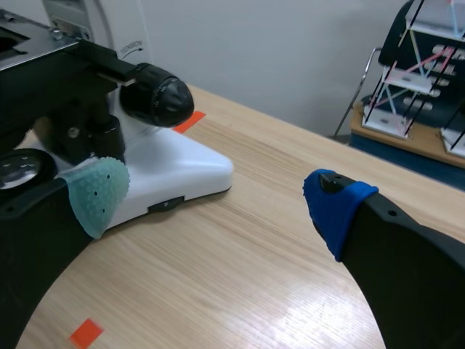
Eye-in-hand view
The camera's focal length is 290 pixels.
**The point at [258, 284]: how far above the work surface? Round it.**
0 in

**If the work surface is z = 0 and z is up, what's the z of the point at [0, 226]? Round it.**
8 in

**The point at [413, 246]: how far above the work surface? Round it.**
9 in

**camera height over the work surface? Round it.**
11 in

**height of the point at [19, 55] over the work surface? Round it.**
7 in

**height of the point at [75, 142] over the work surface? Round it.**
4 in

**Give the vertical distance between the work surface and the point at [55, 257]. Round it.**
7 in

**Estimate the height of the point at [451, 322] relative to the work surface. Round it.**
8 in

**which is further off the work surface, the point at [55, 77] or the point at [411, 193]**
the point at [55, 77]

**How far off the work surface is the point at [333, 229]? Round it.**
8 in

